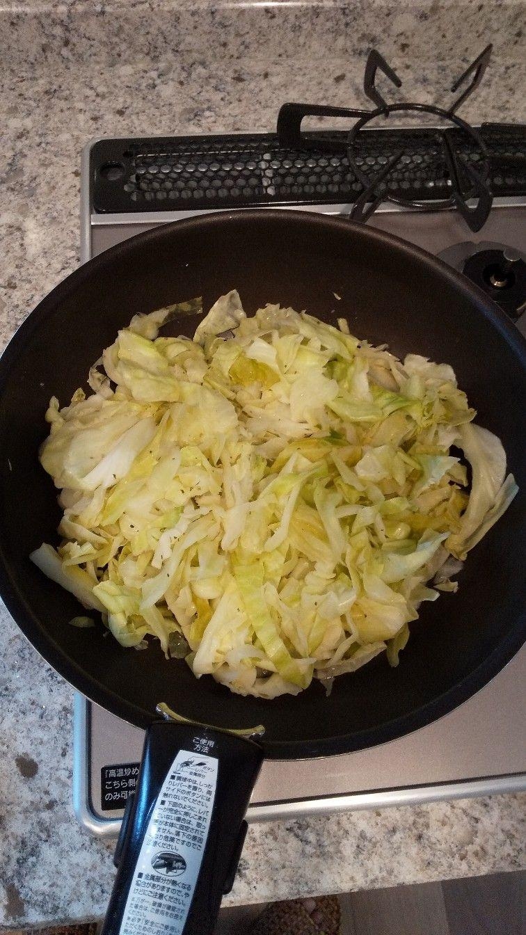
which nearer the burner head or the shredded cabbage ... the shredded cabbage
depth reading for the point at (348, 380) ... 52.5 centimeters
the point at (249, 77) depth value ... 63.6 centimeters
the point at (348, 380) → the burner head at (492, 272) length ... 13.3 centimeters
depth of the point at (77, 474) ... 47.9 centimeters
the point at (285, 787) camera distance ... 47.0 centimeters
